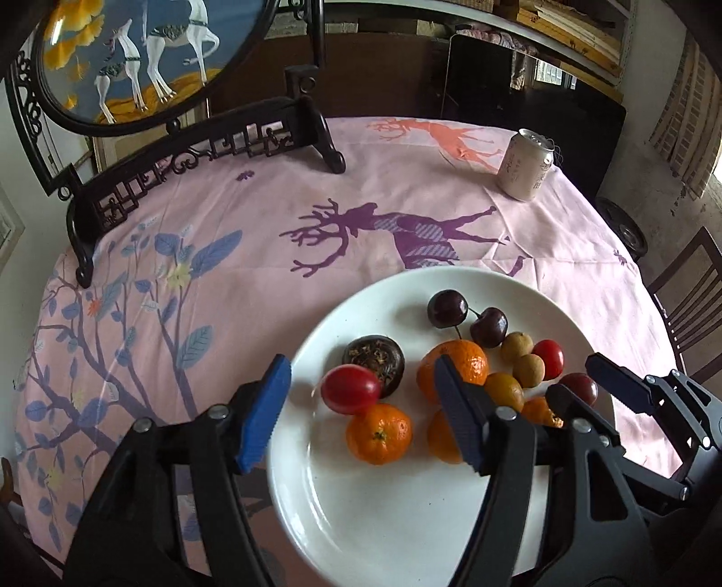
nearest to cam (the spot at 230,317|the spot at 411,87) ... spot at 230,317
the spot at 182,256 depth (from camera) (mm) ... 240
camera range gap the spot at 255,110 over the spot at 344,522 (mm) ... 155
lens-to-spot at 282,170 distance (mm) ... 329
camera depth of the spot at 447,274 (mm) ... 205
